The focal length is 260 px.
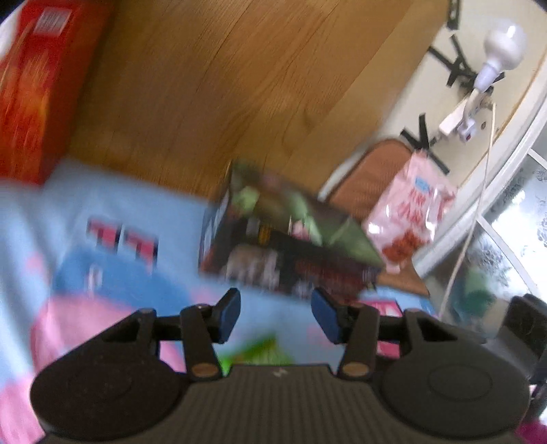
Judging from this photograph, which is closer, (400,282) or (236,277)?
(236,277)

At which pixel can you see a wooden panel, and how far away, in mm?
[222,85], 279 mm

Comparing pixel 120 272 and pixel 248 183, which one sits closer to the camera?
pixel 120 272

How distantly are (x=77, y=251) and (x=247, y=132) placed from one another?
0.875 feet

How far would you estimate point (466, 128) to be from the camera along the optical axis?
0.353 m

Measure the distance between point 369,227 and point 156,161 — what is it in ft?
1.228

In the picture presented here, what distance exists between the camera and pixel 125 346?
0.205ft

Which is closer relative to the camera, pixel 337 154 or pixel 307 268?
pixel 307 268

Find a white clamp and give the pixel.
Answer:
(496, 58)

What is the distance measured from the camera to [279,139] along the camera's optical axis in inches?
14.26

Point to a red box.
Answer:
(31, 89)

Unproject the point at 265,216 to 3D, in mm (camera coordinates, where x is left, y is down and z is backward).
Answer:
(12, -16, -226)

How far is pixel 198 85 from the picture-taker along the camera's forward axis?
269mm

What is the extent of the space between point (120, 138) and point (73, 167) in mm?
77

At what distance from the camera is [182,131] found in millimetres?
307

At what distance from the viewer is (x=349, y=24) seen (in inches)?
9.50

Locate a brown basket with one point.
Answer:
[362, 174]

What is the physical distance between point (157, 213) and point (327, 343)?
0.242 metres

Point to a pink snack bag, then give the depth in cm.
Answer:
(410,215), 41.6 cm

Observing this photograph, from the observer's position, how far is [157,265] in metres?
0.217

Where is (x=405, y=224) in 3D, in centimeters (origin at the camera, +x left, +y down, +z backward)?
(-22.8, -1.8, -42.4)

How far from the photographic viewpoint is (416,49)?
28.0 cm
